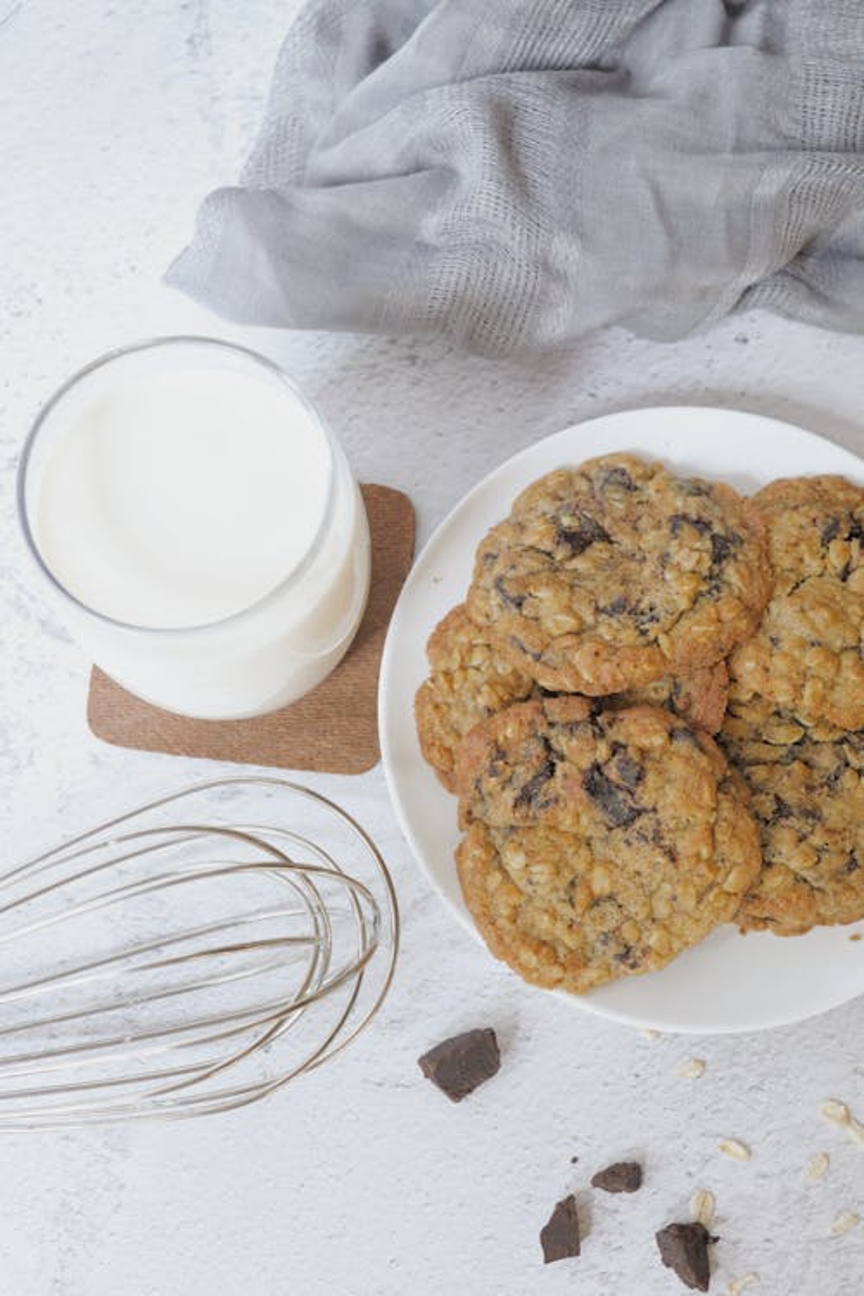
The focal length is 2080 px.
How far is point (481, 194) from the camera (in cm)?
59.2
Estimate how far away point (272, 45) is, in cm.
64.8
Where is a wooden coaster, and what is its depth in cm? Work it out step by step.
Pixel: (315, 714)
Edge pixels: (135, 749), (412, 555)
Size in the image = √((412 - 135)² + (749 - 555)²) = 338 px
True size ≈ 10.0 cm
Depth = focal length · true size / size in the image = 2080 · 10.0 / 338 = 61.5 cm
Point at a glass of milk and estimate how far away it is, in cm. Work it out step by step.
Pixel: (196, 527)
Edge pixels: (102, 358), (292, 700)
Size in the image = √((292 - 102)² + (700 - 358)²) = 391 px
True size ≈ 10.2 cm
Depth = focal length · true size / size in the image = 2080 · 10.2 / 391 = 54.3 cm
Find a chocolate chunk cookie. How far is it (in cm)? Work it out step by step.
Pixel: (501, 685)
Edge pixels: (419, 692), (723, 695)
Size in the image = √((723 - 419)² + (695 - 692)²) = 304 px
True size ≈ 8.5 cm
Depth = focal length · true size / size in the image = 2080 · 8.5 / 304 = 58.2 cm
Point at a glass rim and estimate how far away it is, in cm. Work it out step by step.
Pixel: (109, 362)
Edge pixels: (16, 496), (334, 462)
Size in the image = √((334 - 16)² + (496 - 462)²) = 320 px
True size ≈ 8.2 cm
Depth = focal length · true size / size in the image = 2080 · 8.2 / 320 = 53.3 cm
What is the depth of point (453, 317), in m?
0.608
